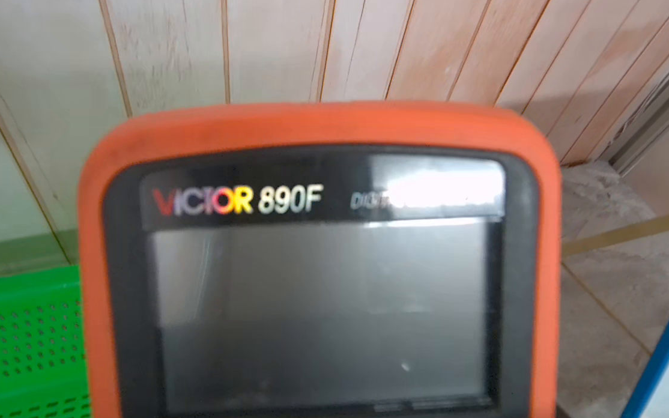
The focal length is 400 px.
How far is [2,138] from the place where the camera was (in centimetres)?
25.2

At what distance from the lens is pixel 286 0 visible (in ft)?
0.829

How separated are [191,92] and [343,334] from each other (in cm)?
25.8

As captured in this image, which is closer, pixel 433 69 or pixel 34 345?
pixel 34 345

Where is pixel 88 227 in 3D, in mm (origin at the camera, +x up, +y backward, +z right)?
(-2, -56, -34)

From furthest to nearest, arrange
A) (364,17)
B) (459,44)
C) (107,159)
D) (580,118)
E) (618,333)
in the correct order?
1. (580,118)
2. (618,333)
3. (459,44)
4. (364,17)
5. (107,159)

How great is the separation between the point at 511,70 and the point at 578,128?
19.3cm

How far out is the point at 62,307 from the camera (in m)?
0.273

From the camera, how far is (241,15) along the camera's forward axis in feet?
0.818

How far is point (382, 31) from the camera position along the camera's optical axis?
297 mm

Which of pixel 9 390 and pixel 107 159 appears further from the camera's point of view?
pixel 9 390

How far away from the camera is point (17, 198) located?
0.290 m

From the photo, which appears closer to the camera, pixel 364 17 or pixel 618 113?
pixel 364 17

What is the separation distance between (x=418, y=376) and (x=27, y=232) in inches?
14.05

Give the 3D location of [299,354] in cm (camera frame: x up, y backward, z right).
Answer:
(-2.0, -6.1, -0.5)

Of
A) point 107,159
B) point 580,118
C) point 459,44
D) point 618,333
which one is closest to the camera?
point 107,159

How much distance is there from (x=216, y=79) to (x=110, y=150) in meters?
0.242

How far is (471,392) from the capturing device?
6.5 cm

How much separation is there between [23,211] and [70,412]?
5.64 inches

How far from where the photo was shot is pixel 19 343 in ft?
0.914

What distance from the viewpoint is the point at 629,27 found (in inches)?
15.87

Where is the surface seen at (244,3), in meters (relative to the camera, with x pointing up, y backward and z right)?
(0.122, -0.244, -0.057)

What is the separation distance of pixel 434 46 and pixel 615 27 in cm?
21.5
